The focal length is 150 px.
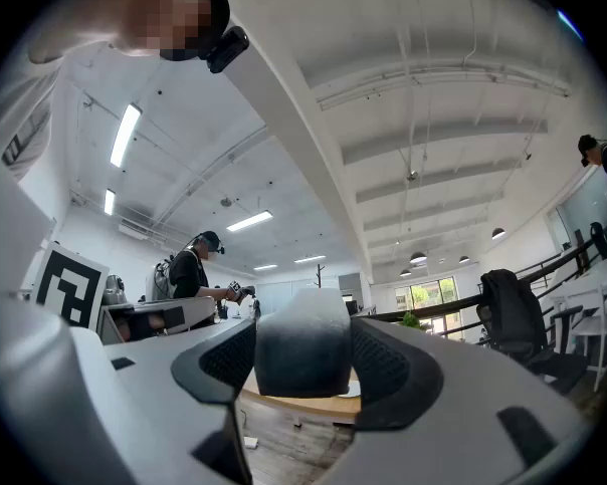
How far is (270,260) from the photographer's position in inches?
286.64

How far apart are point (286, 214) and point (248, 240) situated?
231.4 cm

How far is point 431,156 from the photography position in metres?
2.538

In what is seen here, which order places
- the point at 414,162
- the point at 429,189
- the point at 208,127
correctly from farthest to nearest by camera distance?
the point at 429,189 → the point at 414,162 → the point at 208,127

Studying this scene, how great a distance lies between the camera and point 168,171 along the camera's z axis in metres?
2.342

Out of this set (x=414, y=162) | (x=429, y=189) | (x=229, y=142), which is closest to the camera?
(x=229, y=142)

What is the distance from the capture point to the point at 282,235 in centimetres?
560.9

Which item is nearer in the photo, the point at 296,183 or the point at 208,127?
the point at 208,127

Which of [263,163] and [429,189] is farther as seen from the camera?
[429,189]

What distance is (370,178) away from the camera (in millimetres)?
3318

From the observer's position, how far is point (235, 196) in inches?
140.18

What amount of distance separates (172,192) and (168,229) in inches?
86.54

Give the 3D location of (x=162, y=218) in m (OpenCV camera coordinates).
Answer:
(-4.232, -0.753, 3.583)

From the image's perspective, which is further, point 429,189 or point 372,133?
point 429,189

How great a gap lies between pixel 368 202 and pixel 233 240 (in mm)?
5022

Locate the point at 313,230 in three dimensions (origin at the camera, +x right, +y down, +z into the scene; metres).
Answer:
(0.340, -0.430, 5.397)

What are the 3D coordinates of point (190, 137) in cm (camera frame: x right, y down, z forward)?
(-183.4, -174.1, 186.5)

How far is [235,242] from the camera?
5925 mm

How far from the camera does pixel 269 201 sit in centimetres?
385.9

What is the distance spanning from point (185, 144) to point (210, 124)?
0.639 meters

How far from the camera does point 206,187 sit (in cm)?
312.9

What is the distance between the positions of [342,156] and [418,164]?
70.56 inches

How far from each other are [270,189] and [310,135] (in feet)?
8.960
